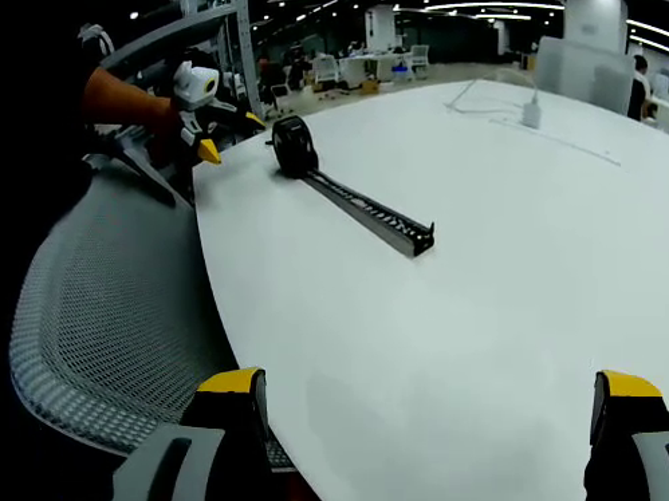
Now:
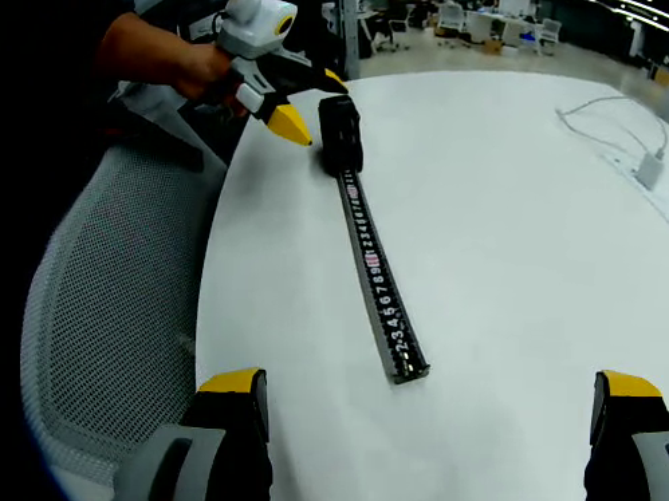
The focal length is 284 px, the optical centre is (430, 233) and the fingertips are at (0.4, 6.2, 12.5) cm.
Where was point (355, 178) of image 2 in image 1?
[318, 171]
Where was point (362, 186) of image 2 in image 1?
[326, 174]
